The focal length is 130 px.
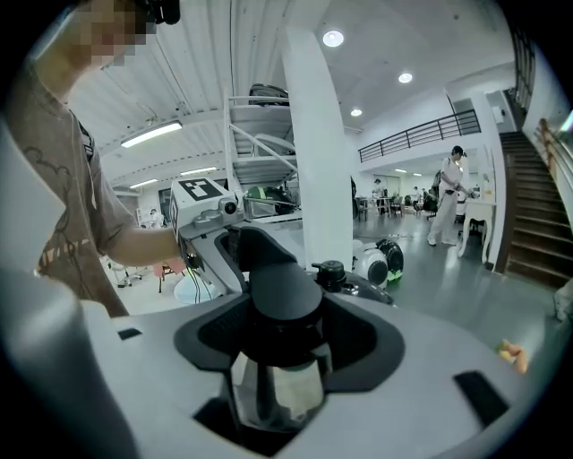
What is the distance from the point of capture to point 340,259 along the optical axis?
2.607 ft

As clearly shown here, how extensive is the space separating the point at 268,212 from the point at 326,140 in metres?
0.588

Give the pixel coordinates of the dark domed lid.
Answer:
(367, 290)

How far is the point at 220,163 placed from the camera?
404.7cm

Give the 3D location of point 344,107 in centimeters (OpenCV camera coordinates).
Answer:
(257.0, -524.0, 454.3)

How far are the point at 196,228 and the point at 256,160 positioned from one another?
33.34 inches

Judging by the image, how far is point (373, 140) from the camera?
523.0 centimetres

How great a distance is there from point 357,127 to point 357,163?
1.974 meters

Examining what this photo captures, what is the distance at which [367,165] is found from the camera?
5.766 m

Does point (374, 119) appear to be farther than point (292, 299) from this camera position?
Yes

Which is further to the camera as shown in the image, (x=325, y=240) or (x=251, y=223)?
(x=325, y=240)

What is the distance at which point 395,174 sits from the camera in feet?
17.726

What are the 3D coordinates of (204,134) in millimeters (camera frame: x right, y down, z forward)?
(-1841, -2052, 2437)

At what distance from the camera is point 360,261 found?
90.4cm

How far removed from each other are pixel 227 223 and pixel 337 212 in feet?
2.219

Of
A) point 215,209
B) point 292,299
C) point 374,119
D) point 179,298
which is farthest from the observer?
point 374,119

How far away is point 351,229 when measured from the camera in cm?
77.1

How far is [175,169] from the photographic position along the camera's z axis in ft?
11.646
